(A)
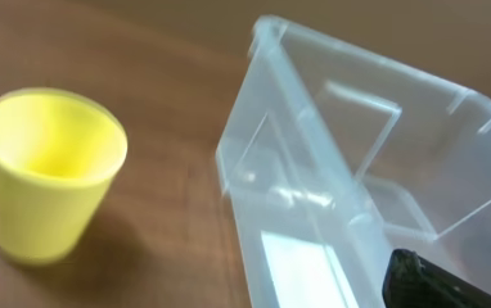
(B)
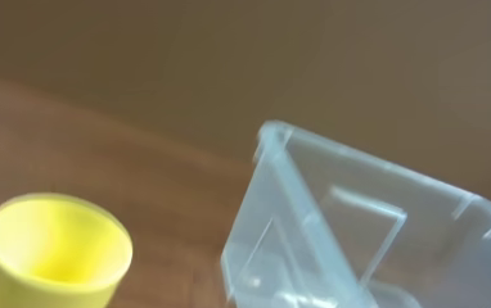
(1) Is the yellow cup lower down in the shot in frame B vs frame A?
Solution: Yes
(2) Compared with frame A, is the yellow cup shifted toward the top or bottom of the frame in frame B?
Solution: Bottom
